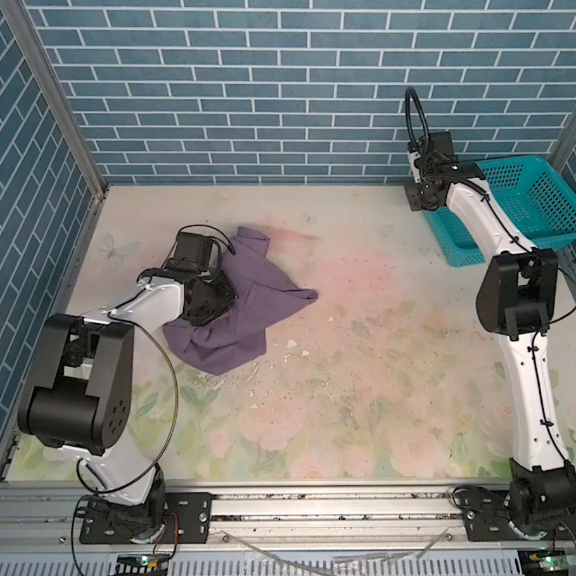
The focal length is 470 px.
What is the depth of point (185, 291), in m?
0.69
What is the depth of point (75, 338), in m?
0.52
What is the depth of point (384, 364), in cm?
92.6
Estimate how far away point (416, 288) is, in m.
1.05
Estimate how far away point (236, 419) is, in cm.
85.5
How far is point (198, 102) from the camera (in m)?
1.07
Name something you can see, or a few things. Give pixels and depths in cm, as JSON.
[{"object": "white slotted cable duct", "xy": [348, 569], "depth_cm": 71.5}]
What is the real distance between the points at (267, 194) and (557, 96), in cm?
72.8
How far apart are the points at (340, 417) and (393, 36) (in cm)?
75.5
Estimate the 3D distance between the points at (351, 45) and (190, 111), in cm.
39.8
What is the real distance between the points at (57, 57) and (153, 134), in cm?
25.6
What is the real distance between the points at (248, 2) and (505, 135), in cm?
68.9
